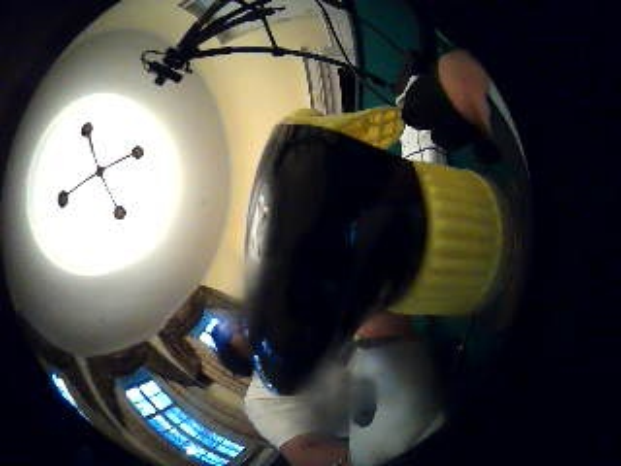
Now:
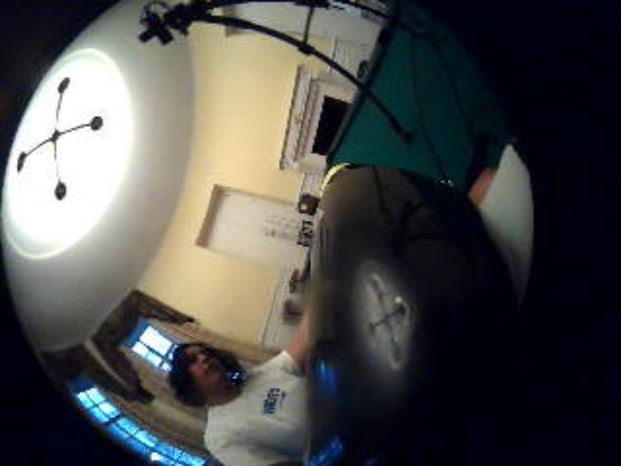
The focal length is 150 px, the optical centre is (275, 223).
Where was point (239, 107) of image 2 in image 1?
[263, 104]
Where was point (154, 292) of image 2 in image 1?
[217, 284]
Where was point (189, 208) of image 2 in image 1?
[240, 207]
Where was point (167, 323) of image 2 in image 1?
[230, 310]
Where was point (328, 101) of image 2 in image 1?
[345, 75]
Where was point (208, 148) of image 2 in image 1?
[245, 149]
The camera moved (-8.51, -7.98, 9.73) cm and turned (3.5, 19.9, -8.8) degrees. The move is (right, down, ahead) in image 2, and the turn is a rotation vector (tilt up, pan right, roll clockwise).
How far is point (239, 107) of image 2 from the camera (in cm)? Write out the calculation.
Same point in image 1: (263, 104)
Lens distortion: too large to triangulate
Depth ≈ 253.8 cm
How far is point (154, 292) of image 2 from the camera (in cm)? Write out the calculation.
Same point in image 1: (217, 284)
Lens distortion: too large to triangulate
Depth ≈ 241.6 cm
